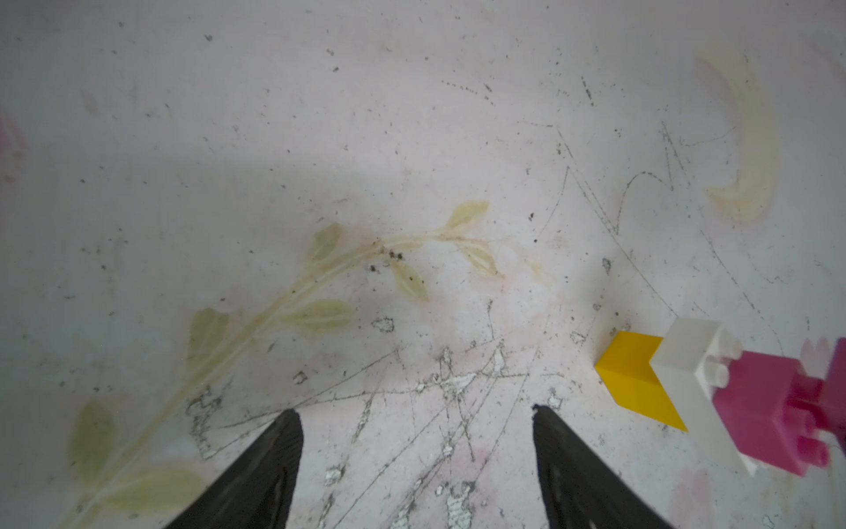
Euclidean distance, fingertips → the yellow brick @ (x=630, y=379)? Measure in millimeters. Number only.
140
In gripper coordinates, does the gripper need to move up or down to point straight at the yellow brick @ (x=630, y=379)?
down
